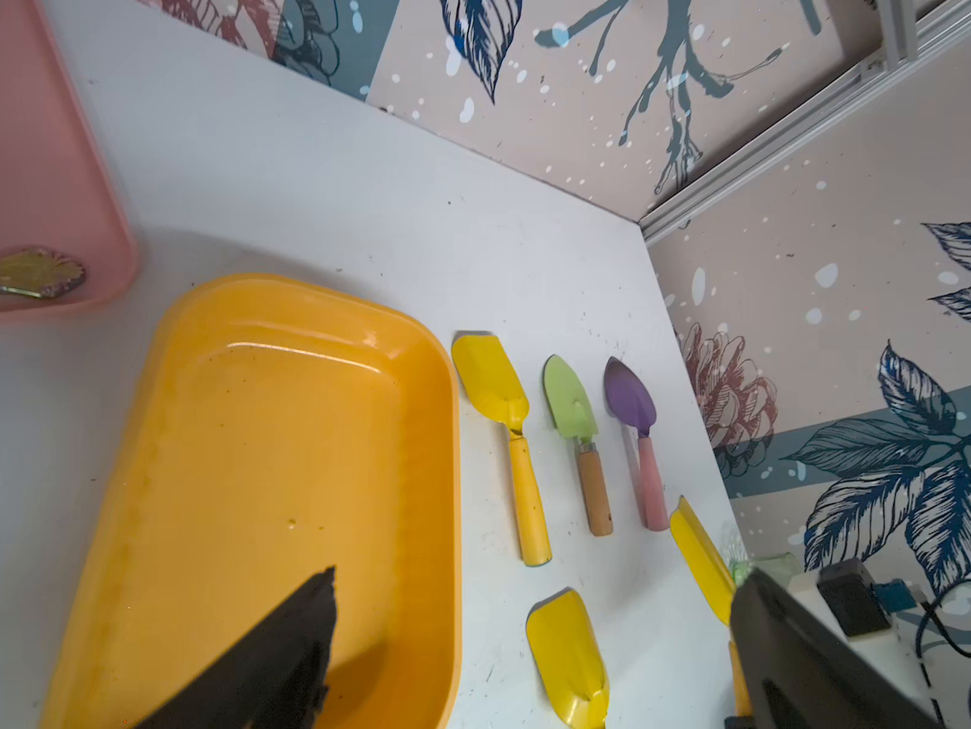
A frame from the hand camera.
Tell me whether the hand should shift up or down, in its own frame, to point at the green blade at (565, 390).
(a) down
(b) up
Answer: (a)
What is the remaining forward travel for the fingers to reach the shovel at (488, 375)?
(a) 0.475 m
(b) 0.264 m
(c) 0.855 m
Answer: (b)
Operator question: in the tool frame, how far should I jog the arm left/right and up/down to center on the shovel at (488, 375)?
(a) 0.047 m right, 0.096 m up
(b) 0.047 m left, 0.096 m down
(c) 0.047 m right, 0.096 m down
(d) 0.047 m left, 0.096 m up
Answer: (b)
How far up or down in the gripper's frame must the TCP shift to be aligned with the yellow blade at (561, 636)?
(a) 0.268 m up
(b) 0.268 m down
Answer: (b)
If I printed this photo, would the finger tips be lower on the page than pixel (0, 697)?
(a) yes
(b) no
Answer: (b)
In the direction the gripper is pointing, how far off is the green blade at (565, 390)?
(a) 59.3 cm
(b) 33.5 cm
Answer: (b)
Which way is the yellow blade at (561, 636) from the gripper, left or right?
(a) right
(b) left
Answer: (a)
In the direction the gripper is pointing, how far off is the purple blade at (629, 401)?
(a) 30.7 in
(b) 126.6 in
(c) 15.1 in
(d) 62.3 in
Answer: (c)
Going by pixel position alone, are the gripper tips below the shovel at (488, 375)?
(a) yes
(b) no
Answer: (a)
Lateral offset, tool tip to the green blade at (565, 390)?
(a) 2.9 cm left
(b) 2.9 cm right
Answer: (b)
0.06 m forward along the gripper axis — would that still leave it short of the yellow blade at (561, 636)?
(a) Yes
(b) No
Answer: (a)
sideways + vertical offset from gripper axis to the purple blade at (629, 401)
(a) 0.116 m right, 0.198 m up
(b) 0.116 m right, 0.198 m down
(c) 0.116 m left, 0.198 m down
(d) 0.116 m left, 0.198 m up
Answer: (b)
